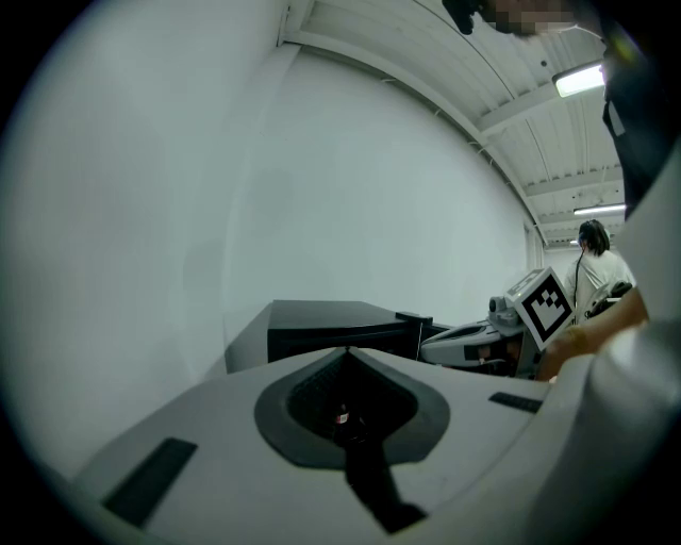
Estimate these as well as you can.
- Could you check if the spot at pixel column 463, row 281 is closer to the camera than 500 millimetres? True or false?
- false
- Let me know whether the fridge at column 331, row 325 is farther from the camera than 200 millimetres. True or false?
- true
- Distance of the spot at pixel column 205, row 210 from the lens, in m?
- 0.435 metres
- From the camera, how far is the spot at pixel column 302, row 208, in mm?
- 621 millimetres
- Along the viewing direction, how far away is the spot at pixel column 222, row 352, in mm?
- 449 millimetres
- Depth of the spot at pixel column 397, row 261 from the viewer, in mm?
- 797 millimetres
